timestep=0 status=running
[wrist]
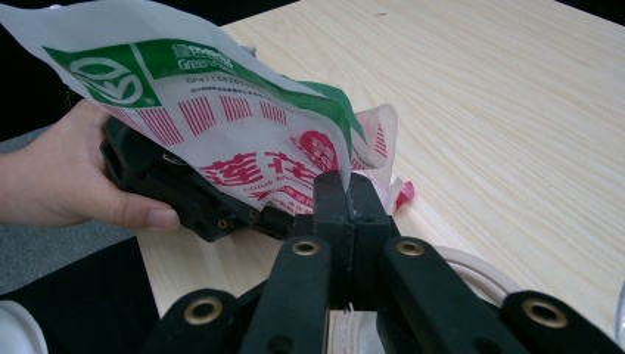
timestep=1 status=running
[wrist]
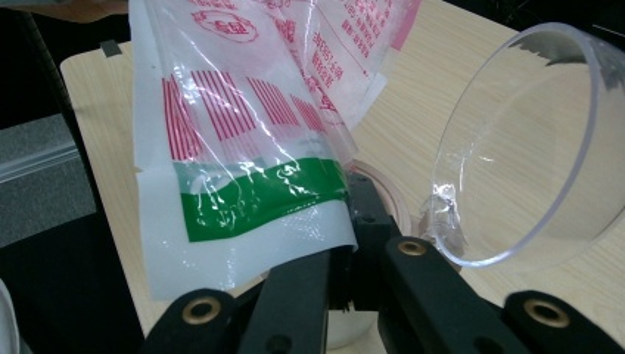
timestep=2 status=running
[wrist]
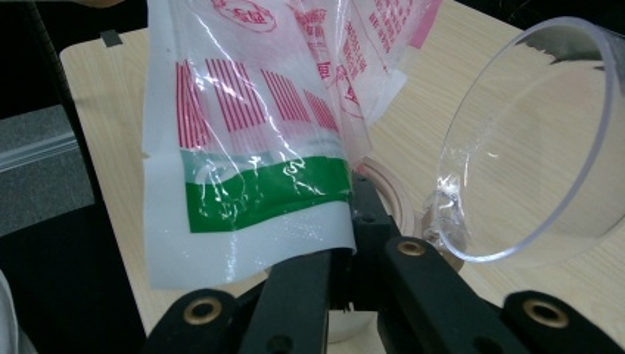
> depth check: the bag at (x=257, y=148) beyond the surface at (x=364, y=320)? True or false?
False.
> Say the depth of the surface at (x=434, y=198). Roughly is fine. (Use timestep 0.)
26 cm from the camera.
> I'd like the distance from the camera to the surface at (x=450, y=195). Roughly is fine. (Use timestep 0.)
Maybe 26 cm.
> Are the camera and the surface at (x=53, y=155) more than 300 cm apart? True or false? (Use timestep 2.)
False.
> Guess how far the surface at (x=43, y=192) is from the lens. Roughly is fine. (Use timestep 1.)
Close to 106 cm.
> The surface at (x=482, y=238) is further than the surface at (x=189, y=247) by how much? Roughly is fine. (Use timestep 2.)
5 cm farther.
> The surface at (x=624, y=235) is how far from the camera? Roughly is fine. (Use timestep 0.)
23 cm or so.
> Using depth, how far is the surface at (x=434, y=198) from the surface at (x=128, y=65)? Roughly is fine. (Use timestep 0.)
That's roughly 23 cm.
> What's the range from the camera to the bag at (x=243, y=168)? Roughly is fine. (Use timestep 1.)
The bag at (x=243, y=168) sits about 9 cm away.
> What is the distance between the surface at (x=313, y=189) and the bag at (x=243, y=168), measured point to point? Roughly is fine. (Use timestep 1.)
2 cm
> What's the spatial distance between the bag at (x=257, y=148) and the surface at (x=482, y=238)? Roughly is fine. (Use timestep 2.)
Close to 10 cm.
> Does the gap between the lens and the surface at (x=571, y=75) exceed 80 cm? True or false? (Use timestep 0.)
False.
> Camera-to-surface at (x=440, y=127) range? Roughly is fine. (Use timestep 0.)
That's 31 cm.
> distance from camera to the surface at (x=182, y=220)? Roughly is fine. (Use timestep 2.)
Somewhere near 8 cm.
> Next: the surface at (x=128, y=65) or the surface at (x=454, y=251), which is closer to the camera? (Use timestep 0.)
The surface at (x=128, y=65) is the nearer one.
